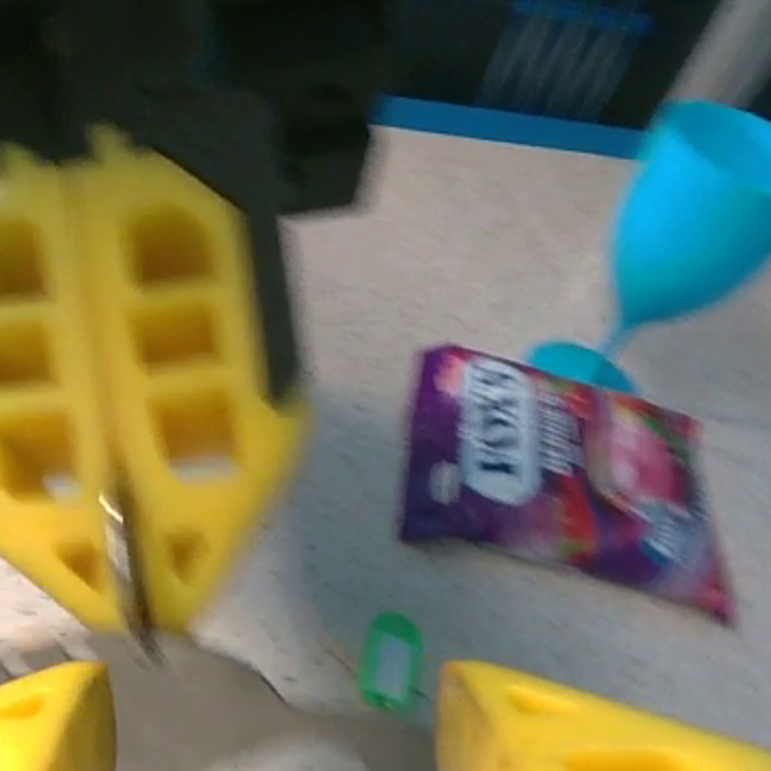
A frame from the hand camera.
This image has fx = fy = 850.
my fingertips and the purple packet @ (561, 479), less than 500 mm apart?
Yes.
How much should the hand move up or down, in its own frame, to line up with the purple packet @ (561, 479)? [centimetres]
The gripper should go 14.6 cm down.
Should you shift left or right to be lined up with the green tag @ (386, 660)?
Right for the green tag @ (386, 660).
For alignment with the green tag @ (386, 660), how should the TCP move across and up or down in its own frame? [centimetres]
It's 4.9 cm right and 18.3 cm down in the gripper's frame.
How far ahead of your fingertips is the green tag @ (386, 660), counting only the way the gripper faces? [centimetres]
19.7 cm forward.
